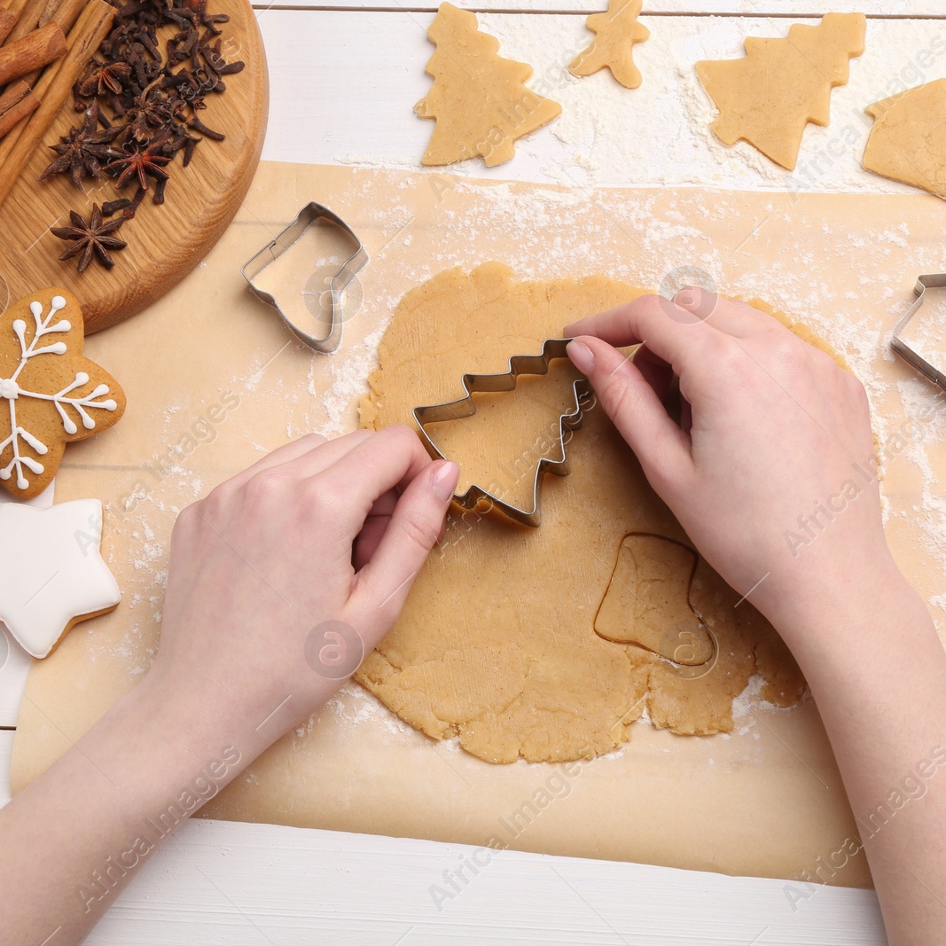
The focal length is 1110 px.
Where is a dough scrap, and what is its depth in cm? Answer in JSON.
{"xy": [543, 577], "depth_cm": 45.2}
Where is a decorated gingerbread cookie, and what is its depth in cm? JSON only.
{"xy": [22, 383], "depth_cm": 46.2}
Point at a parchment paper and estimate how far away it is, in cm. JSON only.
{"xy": [651, 240], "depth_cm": 48.2}
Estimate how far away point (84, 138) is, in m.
0.470
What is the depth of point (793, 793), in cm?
43.8
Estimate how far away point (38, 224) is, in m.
0.473
